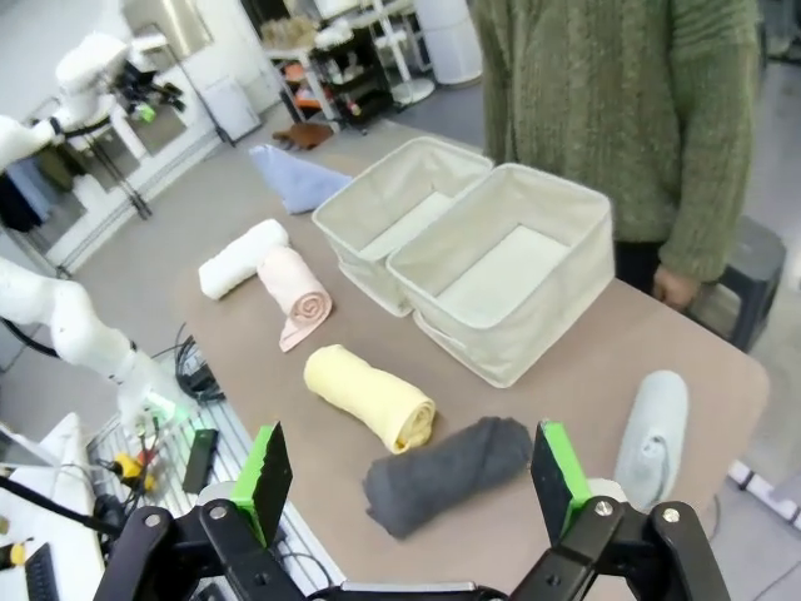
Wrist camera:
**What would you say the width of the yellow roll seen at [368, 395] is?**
about 7.6 cm

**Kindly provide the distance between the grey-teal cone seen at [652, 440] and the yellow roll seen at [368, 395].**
about 37.1 cm

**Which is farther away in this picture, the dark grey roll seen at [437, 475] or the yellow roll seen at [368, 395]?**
the yellow roll

